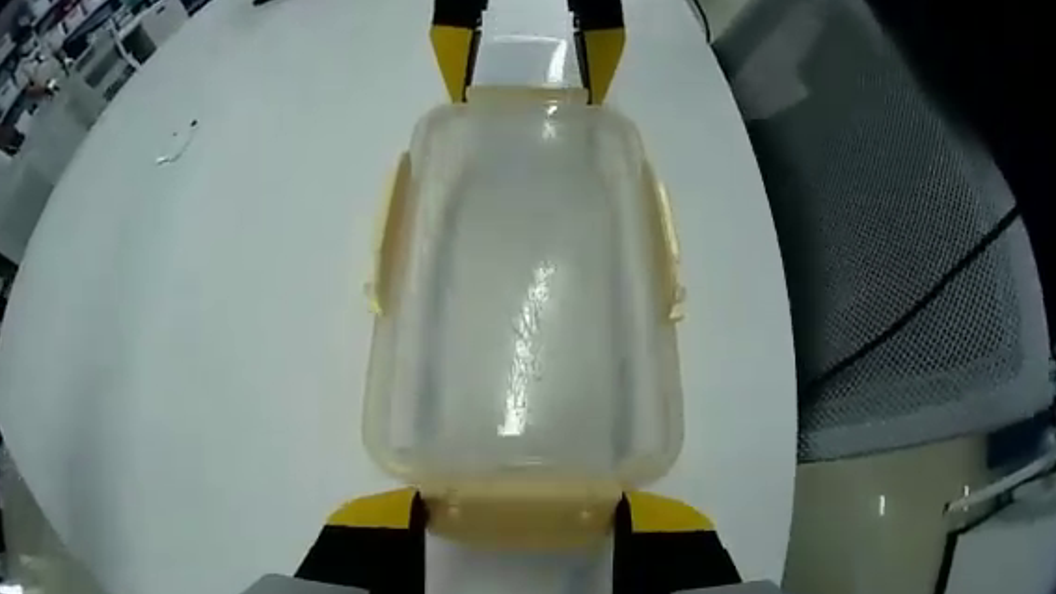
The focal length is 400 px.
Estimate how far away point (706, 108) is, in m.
0.288
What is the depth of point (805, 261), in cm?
24.7
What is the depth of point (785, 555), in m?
0.161
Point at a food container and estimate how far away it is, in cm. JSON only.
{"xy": [524, 377], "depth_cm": 13.0}
